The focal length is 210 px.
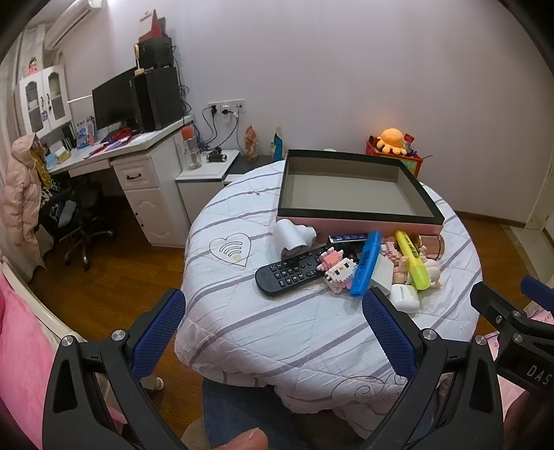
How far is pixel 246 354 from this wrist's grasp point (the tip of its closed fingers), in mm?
134

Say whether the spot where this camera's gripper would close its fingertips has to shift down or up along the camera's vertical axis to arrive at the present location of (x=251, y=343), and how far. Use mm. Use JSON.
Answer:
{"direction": "down", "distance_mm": 94}

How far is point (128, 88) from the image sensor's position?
942 mm

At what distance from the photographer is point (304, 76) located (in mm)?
1008

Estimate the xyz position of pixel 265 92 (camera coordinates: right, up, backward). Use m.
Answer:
(-0.041, 0.816, -1.101)

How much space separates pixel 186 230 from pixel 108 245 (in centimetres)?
78.4

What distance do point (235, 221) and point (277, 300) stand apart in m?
0.17

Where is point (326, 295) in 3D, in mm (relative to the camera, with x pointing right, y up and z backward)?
(69, -85, -254)

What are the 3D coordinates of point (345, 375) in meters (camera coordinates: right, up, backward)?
(0.077, -0.154, -0.175)

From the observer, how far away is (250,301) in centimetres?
25.0

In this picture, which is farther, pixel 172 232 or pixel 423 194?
pixel 172 232

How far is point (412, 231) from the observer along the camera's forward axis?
0.29 m

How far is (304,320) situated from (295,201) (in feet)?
0.78

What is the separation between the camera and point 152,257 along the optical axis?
127.2 cm

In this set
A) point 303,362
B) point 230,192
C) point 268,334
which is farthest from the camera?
point 230,192

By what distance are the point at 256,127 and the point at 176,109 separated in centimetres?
52.6

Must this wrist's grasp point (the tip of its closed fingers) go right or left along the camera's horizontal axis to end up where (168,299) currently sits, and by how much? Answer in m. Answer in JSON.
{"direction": "left", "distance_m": 0.051}

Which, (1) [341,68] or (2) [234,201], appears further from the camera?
(1) [341,68]

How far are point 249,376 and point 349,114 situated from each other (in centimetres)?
135.4

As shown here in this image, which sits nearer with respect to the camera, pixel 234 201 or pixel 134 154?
pixel 234 201

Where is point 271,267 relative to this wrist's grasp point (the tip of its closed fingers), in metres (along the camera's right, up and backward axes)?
(0.000, -0.016, -0.143)

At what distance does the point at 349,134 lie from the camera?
120.2 centimetres

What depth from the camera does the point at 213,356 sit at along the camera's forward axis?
0.24m

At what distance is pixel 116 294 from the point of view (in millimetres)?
1043

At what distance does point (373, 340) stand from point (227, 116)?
1.37 meters

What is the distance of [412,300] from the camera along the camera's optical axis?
0.21m

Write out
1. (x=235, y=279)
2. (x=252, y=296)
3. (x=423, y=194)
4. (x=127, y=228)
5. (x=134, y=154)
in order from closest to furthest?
(x=252, y=296) → (x=235, y=279) → (x=423, y=194) → (x=134, y=154) → (x=127, y=228)
